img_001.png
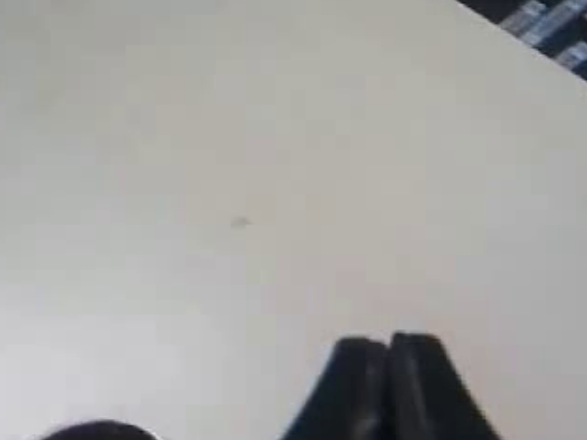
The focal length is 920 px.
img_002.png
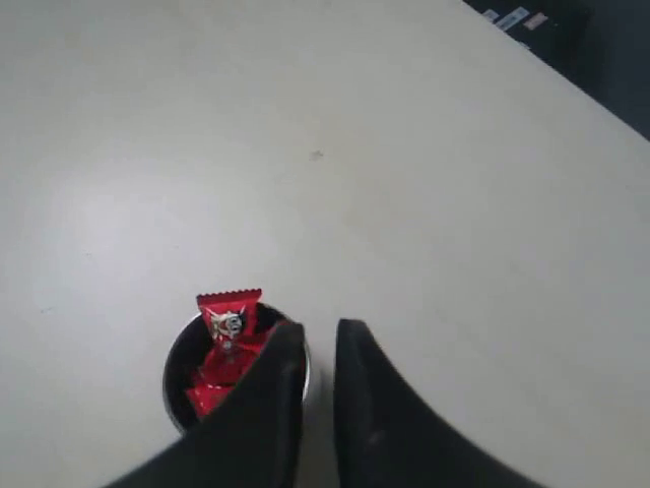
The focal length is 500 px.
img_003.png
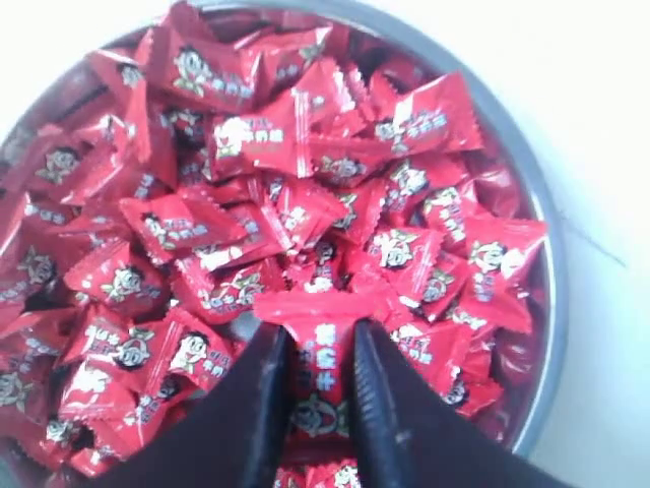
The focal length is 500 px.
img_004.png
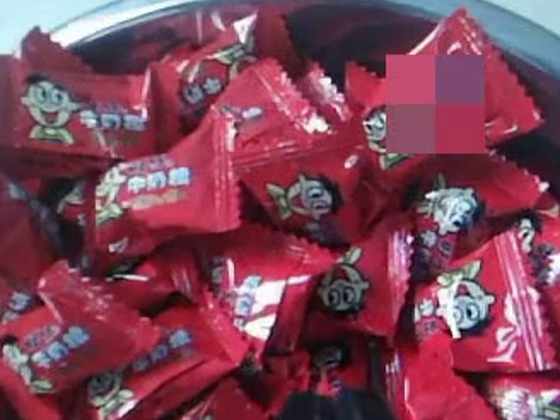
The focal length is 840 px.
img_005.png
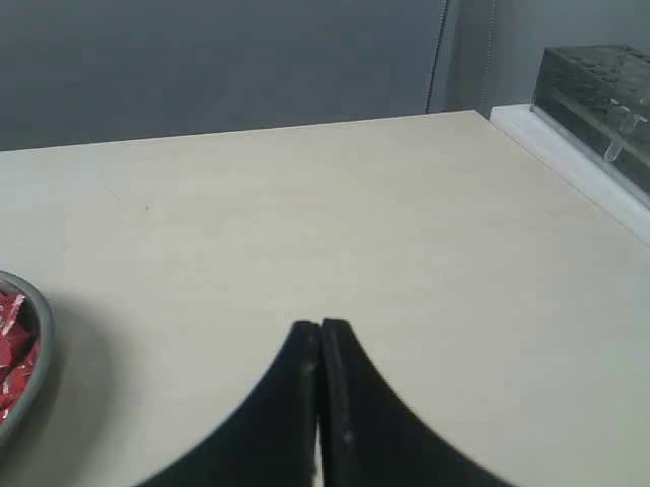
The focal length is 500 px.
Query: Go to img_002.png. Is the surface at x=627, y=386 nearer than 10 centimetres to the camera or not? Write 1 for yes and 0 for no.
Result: 0
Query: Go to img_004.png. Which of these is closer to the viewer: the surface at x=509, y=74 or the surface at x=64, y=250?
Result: the surface at x=509, y=74
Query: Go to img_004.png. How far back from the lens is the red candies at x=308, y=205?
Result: 18.4 centimetres
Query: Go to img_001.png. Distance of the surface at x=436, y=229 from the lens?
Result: 43.7 centimetres
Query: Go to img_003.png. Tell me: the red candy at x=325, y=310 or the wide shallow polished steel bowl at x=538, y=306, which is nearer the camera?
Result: the red candy
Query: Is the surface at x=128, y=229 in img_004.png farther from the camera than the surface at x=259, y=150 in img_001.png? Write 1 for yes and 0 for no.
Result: 0
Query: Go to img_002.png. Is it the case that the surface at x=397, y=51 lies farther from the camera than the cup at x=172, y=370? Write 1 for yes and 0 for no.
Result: 1
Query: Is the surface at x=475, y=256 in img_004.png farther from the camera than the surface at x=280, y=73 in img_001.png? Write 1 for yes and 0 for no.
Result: 0
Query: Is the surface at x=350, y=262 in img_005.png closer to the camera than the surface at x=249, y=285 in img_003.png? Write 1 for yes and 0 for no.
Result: 0
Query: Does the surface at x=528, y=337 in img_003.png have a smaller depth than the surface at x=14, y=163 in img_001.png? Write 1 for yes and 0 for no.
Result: 1
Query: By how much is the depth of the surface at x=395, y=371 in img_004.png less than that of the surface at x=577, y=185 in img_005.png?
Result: 35.5 centimetres
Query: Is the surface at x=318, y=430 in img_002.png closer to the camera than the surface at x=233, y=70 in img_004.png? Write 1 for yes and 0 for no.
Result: 0
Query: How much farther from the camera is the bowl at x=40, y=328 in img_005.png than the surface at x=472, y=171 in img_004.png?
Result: 13.4 centimetres
